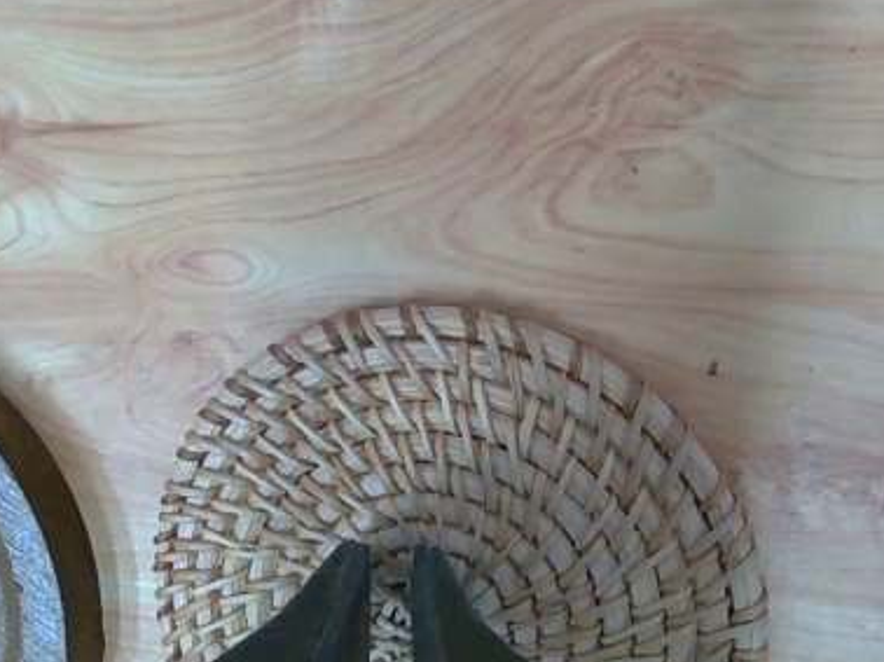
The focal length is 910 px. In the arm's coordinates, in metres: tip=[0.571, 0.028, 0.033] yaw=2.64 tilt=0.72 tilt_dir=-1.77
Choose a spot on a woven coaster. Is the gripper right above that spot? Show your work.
Woven coaster: at (464, 431)
Spot straight below the gripper: (397, 561)
Offset right in the picture: about 0.011 m
Offset up in the picture: about 0.022 m
Picture right, in the arm's axes = (cos(yaw), sin(yaw)) = (cos(2.64), sin(2.64)) = (-0.877, 0.481)
Picture up, in the arm's axes = (-sin(yaw), cos(yaw)) = (-0.481, -0.877)
Move = offset right * picture right + offset up * picture up = 0.011 * (-0.877, 0.481) + 0.022 * (-0.481, -0.877) = (-0.020, -0.014) m
Target = tip + move = (0.571, 0.028) + (-0.020, -0.014) = (0.551, 0.014) m
Distance to move = sqrt((-0.020)^2 + (-0.014)^2) = 0.024 m
Lined up (within 0.02 m)? 0.024 >= 0.02, so no
